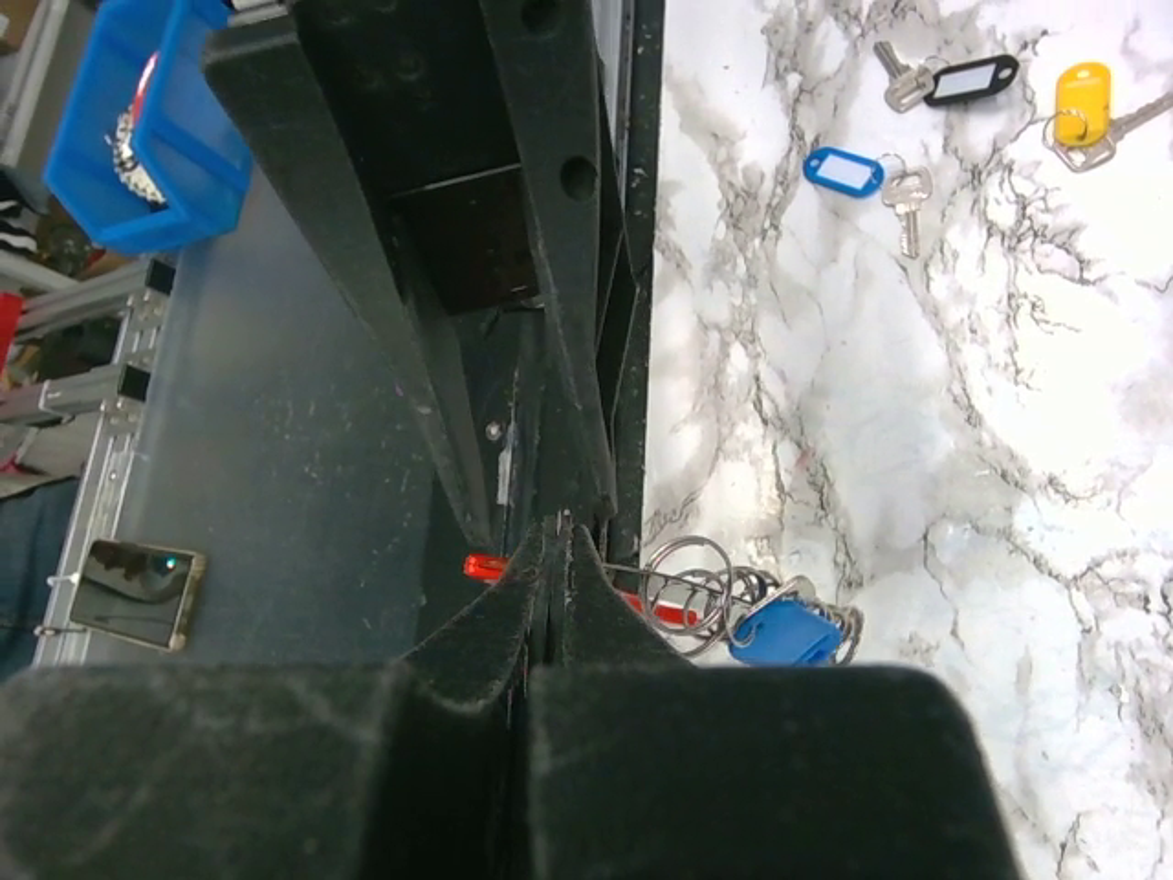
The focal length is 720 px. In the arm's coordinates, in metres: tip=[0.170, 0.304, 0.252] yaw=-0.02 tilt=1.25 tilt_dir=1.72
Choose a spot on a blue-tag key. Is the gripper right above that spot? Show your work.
Blue-tag key: pixel (789, 633)
Spot straight below the gripper: (803, 624)
Gap right in the image ≈ -0.007 m
Gap up in the image ≈ -0.004 m
Image right, in the arm's axes = (cos(yaw), sin(yaw)) = (cos(-0.02), sin(-0.02)) = (1.000, -0.020)
Image up, in the arm's axes = (-sin(yaw), cos(yaw)) = (0.020, 1.000)
Move = gap right · image right + gap up · image up = -0.007 · (1.000, -0.020) + (-0.004) · (0.020, 1.000) = (-0.007, -0.004) m
Target = tip + move = (0.170, 0.304) + (-0.007, -0.004) = (0.163, 0.300) m
Length of the move = √((-0.007)² + (-0.004)²) = 0.008 m
Lined up (within 0.02 m)? 0.008 < 0.02, so yes
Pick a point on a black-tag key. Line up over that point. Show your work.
Black-tag key: pixel (972, 81)
Spot straight below the gripper: (803, 624)
Gap right in the image ≈ 0.120 m
Gap up in the image ≈ 0.269 m
Image right, in the arm's axes = (cos(yaw), sin(yaw)) = (cos(-0.02), sin(-0.02)) = (1.000, -0.020)
Image up, in the arm's axes = (-sin(yaw), cos(yaw)) = (0.020, 1.000)
Move = gap right · image right + gap up · image up = 0.120 · (1.000, -0.020) + 0.269 · (0.020, 1.000) = (0.125, 0.267) m
Target = tip + move = (0.170, 0.304) + (0.125, 0.267) = (0.295, 0.571) m
Length of the move = √(0.125² + 0.267²) = 0.295 m
Lined up before moving (within 0.02 m)? 0.295 ≥ 0.02, so no
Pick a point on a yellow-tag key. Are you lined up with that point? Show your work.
Yellow-tag key: pixel (1085, 83)
Spot straight below the gripper: (803, 624)
Gap right in the image ≈ 0.166 m
Gap up in the image ≈ 0.249 m
Image right, in the arm's axes = (cos(yaw), sin(yaw)) = (cos(-0.02), sin(-0.02)) = (1.000, -0.020)
Image up, in the arm's axes = (-sin(yaw), cos(yaw)) = (0.020, 1.000)
Move = gap right · image right + gap up · image up = 0.166 · (1.000, -0.020) + 0.249 · (0.020, 1.000) = (0.171, 0.246) m
Target = tip + move = (0.170, 0.304) + (0.171, 0.246) = (0.341, 0.550) m
Length of the move = √(0.171² + 0.246²) = 0.300 m
Lined up (within 0.02 m)? 0.300 ≥ 0.02, so no
